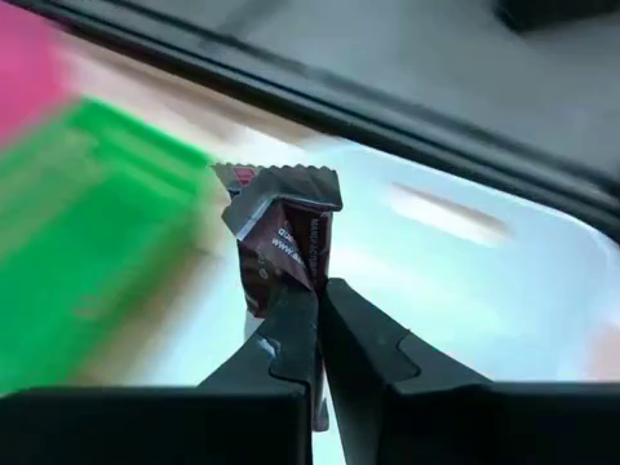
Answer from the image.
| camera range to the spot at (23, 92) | 28.1 centimeters |
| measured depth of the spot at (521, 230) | 19.1 centimeters |
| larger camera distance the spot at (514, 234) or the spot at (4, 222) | the spot at (4, 222) |
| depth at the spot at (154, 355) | 22.0 centimeters |
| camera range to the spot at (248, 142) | 31.1 centimeters |
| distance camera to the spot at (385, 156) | 19.5 centimeters |
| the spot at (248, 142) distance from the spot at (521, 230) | 19.5 centimeters |
